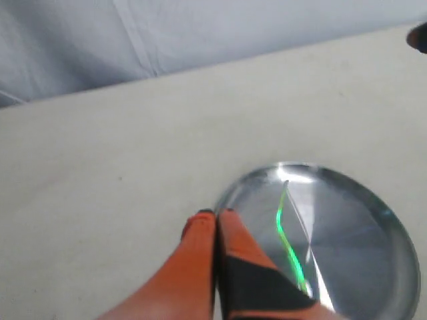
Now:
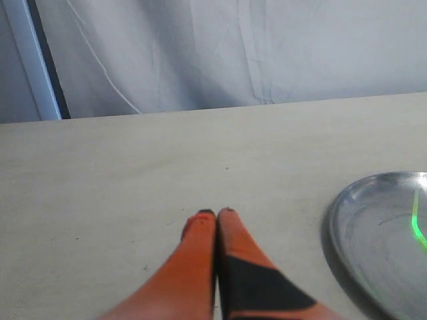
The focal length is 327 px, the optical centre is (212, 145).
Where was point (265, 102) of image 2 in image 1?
[154, 70]
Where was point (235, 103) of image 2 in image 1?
[123, 75]
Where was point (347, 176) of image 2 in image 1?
[230, 170]
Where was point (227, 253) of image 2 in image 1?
on the gripper
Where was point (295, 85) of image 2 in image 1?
[182, 51]
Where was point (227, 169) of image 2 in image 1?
[121, 177]
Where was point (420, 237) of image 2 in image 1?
[280, 231]
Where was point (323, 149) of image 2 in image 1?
[211, 137]
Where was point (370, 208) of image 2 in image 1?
[246, 206]
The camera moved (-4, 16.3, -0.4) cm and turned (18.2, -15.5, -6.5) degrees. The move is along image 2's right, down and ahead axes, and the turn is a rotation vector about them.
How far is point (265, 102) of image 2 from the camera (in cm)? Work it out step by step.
Match in image 1: (154, 70)
Lens distortion: small
With the camera's turn undone = (154, 70) rotated by (-18.2, 15.5, 6.5) degrees = (247, 175)
Shift in y = 175 - 102 = 73 px
Pixels from centre = 175 - 145 = 30 px
Depth = (focal length × move down - pixels from centre × move ahead) / shift = (327 × 16.3 - 30 × (-0.4)) / 73 = (5330.1 - (-12)) / 73 = 5342.1 / 73 = 73.2 cm
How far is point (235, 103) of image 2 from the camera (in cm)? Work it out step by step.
Match in image 1: (123, 75)
Lens distortion: small
With the camera's turn undone = (123, 75) rotated by (-18.2, 15.5, 6.5) degrees = (217, 177)
Shift in y = 177 - 103 = 74 px
Pixels from centre = 177 - 145 = 32 px
Depth = (focal length × move down - pixels from centre × move ahead) / shift = (327 × 16.3 - 32 × (-0.4)) / 74 = (5330.1 - (-12.8)) / 74 = 5342.9 / 74 = 72.2 cm
